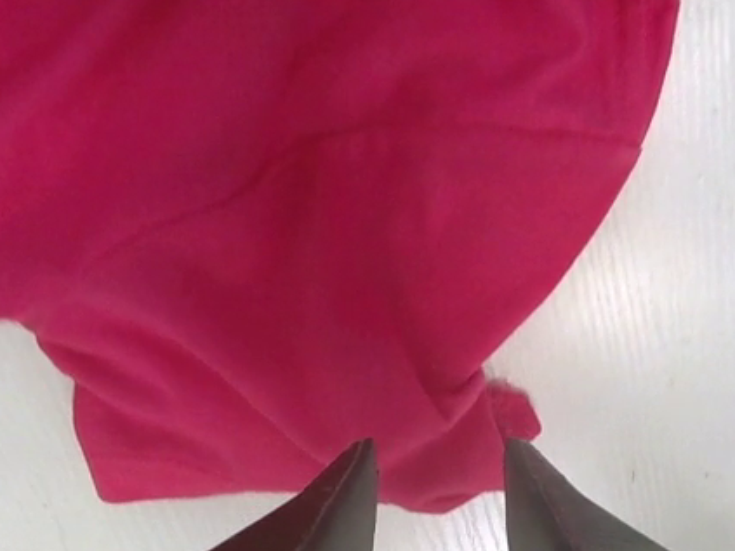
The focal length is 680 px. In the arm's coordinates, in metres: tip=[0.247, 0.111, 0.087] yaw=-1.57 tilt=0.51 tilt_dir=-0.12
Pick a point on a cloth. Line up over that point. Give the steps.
Cloth: at (266, 188)
Where the gripper would land: (428, 354)
Offset right in the image ≈ -0.043 m
Offset up in the image ≈ 0.051 m
Image right, in the arm's axes = (cos(yaw), sin(yaw)) = (cos(-1.57), sin(-1.57)) = (0.001, -1.000)
Image up, in the arm's axes = (-sin(yaw), cos(yaw)) = (1.000, 0.001)
Move = offset right × image right + offset up × image up = -0.043 × (0.001, -1.000) + 0.051 × (1.000, 0.001) = (0.051, 0.043) m
New position = tip + move = (0.247, 0.111) + (0.051, 0.043) = (0.298, 0.154) m
Distance to move = √(0.051² + 0.043²) = 0.067 m
Lined up to begin with (within 0.02 m)? 0.067 ≥ 0.02, so no
